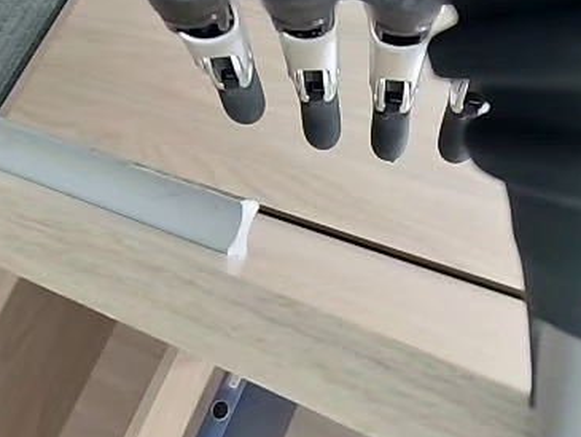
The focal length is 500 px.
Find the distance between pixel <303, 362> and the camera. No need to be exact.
~5in

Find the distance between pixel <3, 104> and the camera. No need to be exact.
~31in

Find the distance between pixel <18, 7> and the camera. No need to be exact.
~32in

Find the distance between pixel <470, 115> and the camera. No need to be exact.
~6in

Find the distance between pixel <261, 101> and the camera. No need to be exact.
~7in

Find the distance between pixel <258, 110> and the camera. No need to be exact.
~7in

